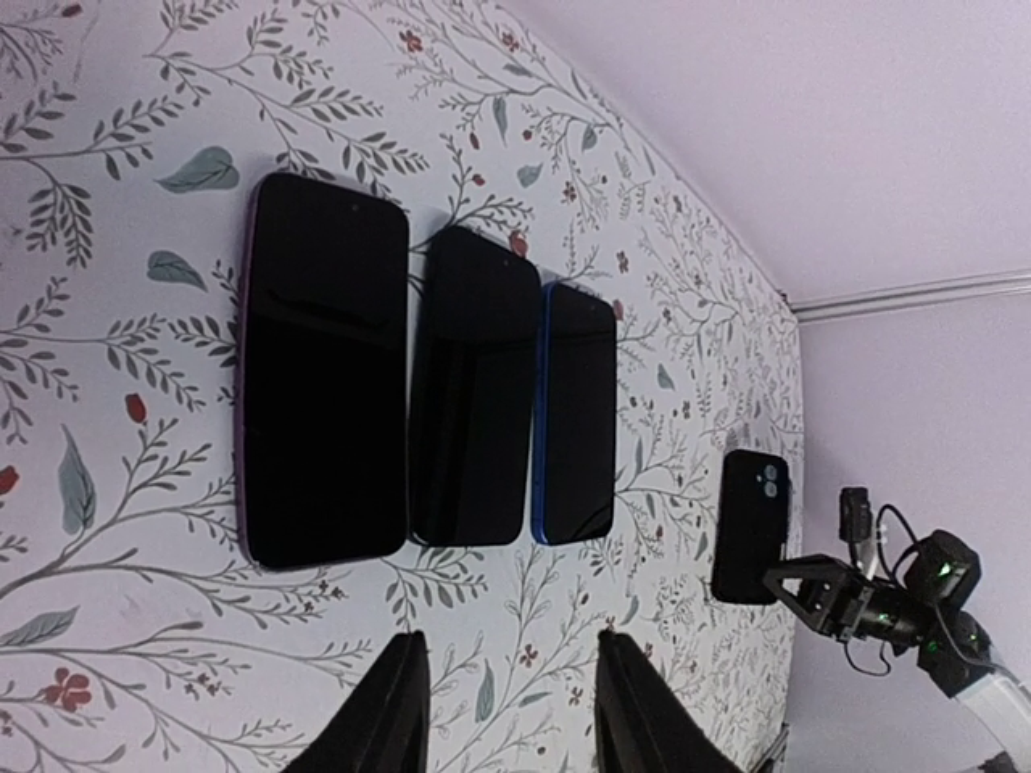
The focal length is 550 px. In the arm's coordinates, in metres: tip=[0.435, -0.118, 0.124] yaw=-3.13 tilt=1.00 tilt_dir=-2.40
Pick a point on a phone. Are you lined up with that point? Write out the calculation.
Phone: at (324, 321)
Spot straight below the gripper: (260, 565)
Error right in the image ≈ 0.022 m
Error up in the image ≈ 0.088 m
Image right, in the arm's axes = (cos(yaw), sin(yaw)) = (cos(-3.13), sin(-3.13)) = (-1.000, -0.012)
Image up, in the arm's axes = (-sin(yaw), cos(yaw)) = (0.012, -1.000)
Move = error right · image right + error up · image up = 0.022 · (-1.000, -0.012) + 0.088 · (0.012, -1.000) = (-0.021, -0.088) m
Target = tip + move = (0.435, -0.118) + (-0.021, -0.088) = (0.414, -0.206) m
Length of the move = √((-0.021)² + (-0.088)²) = 0.090 m
Lined up (within 0.02 m)? 0.090 ≥ 0.02, so no
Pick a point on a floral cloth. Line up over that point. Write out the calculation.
Floral cloth: at (155, 653)
Spot straight below the gripper: (260, 565)
Error right in the image ≈ -0.038 m
Error up in the image ≈ -0.031 m
Image right, in the arm's axes = (cos(yaw), sin(yaw)) = (cos(-3.13), sin(-3.13)) = (-1.000, -0.012)
Image up, in the arm's axes = (-sin(yaw), cos(yaw)) = (0.012, -1.000)
Move = error right · image right + error up · image up = -0.038 · (-1.000, -0.012) + (-0.031) · (0.012, -1.000) = (0.038, 0.031) m
Target = tip + move = (0.435, -0.118) + (0.038, 0.031) = (0.473, -0.087) m
Length of the move = √(0.038² + 0.031²) = 0.049 m
Already lined up (within 0.02 m)? 0.049 ≥ 0.02, so no
